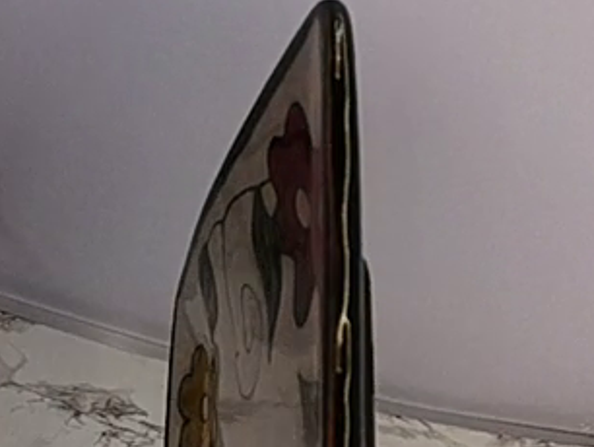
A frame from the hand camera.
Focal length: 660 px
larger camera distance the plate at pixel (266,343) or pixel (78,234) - pixel (78,234)
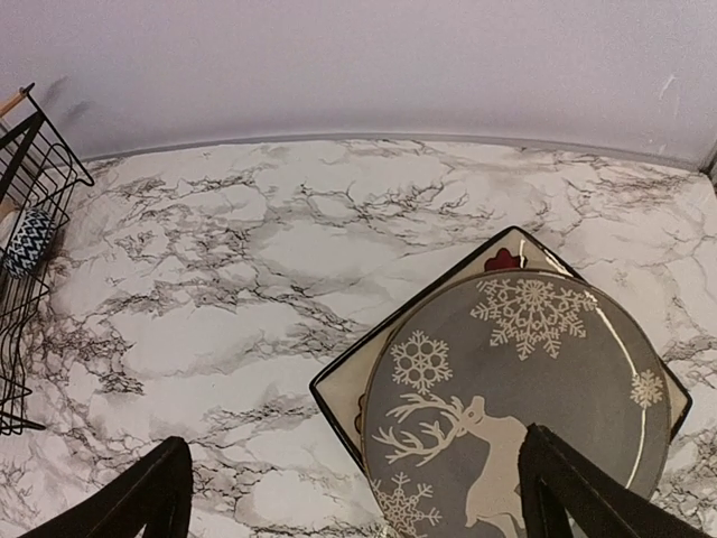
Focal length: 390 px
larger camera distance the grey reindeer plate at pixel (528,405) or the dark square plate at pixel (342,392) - the dark square plate
